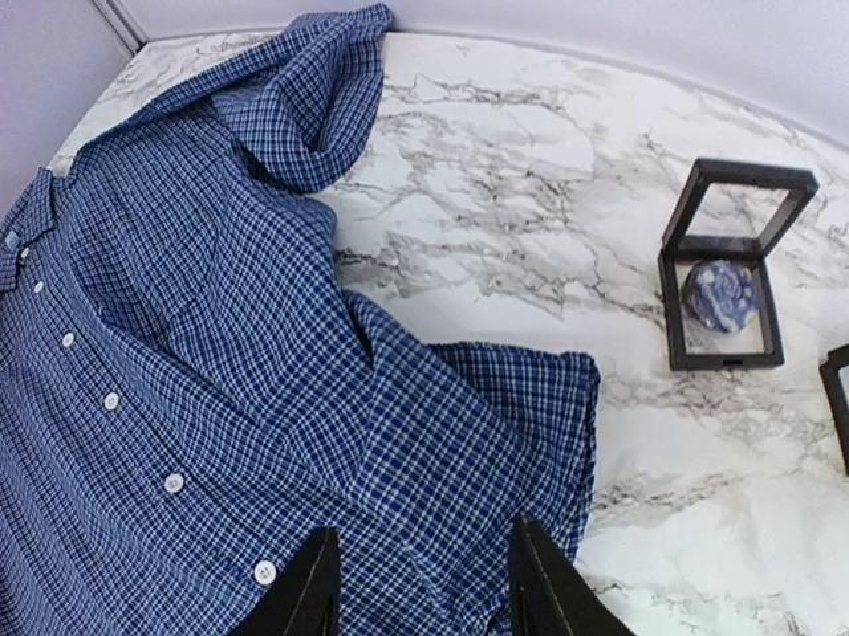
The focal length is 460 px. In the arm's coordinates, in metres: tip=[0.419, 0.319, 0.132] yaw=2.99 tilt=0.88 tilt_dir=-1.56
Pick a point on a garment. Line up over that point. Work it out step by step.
Garment: pixel (210, 404)
Where the gripper would land: (458, 525)
Offset right in the image ≈ -0.135 m
Offset up in the image ≈ 0.058 m
Image right, in the arm's axes = (cos(yaw), sin(yaw)) = (cos(2.99), sin(2.99)) = (-0.989, 0.151)
Image up, in the arm's axes = (-sin(yaw), cos(yaw)) = (-0.151, -0.989)
Move = offset right × image right + offset up × image up = -0.135 × (-0.989, 0.151) + 0.058 × (-0.151, -0.989) = (0.125, -0.078) m
Target = tip + move = (0.419, 0.319) + (0.125, -0.078) = (0.544, 0.241) m
Length of the move = √(0.125² + (-0.078)²) = 0.147 m
Lined up before the move (within 0.02 m)? 0.147 ≥ 0.02, so no
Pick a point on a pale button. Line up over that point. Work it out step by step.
Pale button: pixel (263, 573)
Where the gripper would land: (458, 525)
Offset right in the image ≈ -0.104 m
Offset up in the image ≈ -0.031 m
Image right, in the arm's axes = (cos(yaw), sin(yaw)) = (cos(2.99), sin(2.99)) = (-0.989, 0.151)
Image up, in the arm's axes = (-sin(yaw), cos(yaw)) = (-0.151, -0.989)
Move = offset right × image right + offset up × image up = -0.104 × (-0.989, 0.151) + (-0.031) × (-0.151, -0.989) = (0.108, 0.015) m
Target = tip + move = (0.419, 0.319) + (0.108, 0.015) = (0.527, 0.334) m
Length of the move = √(0.108² + 0.015²) = 0.109 m
Lined up before the move (within 0.02 m)? 0.109 ≥ 0.02, so no
